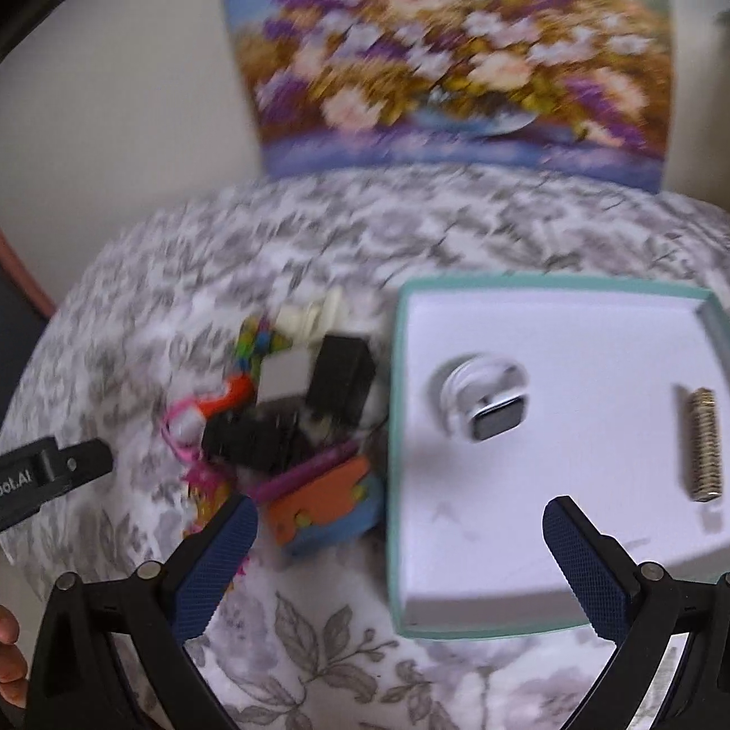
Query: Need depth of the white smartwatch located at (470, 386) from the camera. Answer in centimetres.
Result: 22.6 centimetres
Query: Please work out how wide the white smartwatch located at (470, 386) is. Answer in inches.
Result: 2.1 inches
